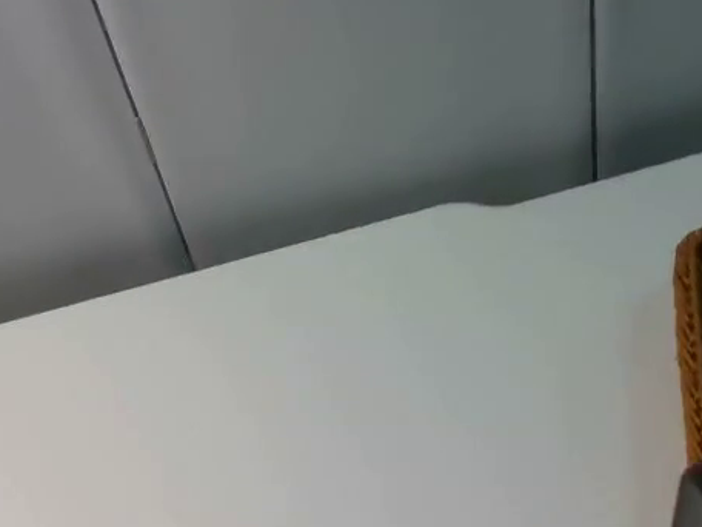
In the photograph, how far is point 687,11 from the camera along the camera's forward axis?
828 mm

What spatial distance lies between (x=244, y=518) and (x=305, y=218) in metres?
0.34

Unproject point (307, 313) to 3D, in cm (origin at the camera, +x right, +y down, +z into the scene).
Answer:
(-3.6, 4.2, 78.5)

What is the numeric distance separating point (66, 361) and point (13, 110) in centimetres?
21.2

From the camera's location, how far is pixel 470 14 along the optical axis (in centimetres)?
80.3

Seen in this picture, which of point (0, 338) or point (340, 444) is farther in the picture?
point (0, 338)

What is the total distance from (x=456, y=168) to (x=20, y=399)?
43.0cm

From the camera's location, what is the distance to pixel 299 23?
2.577ft

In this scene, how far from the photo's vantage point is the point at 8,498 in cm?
69.4

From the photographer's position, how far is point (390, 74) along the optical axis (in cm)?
82.6

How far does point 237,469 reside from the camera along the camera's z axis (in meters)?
0.67

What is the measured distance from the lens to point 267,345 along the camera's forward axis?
762mm

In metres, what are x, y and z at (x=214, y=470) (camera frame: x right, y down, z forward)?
(-0.096, 0.146, 0.672)

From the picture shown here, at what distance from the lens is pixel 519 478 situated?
0.61m

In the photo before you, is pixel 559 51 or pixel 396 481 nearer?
pixel 396 481

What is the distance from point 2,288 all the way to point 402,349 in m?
0.41

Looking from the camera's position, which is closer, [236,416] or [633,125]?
[236,416]

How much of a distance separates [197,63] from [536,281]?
33.3 cm

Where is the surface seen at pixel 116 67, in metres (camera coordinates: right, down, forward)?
(-0.192, -0.161, 0.786)

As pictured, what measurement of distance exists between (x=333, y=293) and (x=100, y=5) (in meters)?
0.29

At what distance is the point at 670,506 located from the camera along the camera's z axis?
1.878ft
